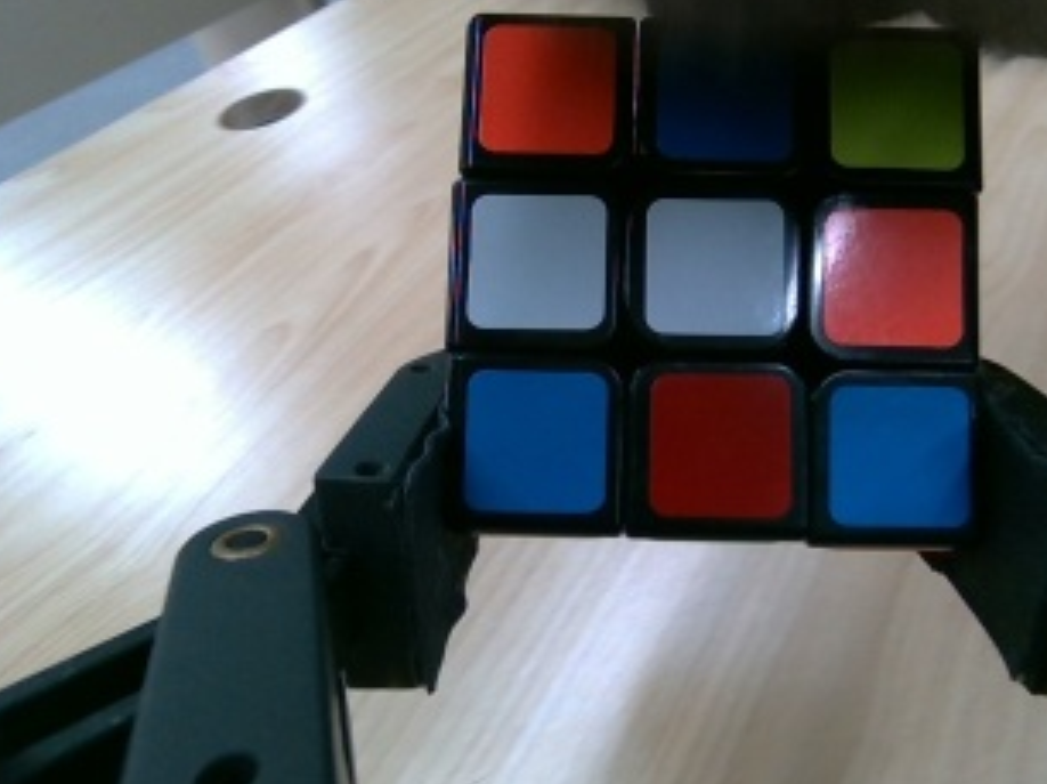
the colour cube depth: 8.5 centimeters.
gripper opening for the colour cube: 6.0 centimeters.
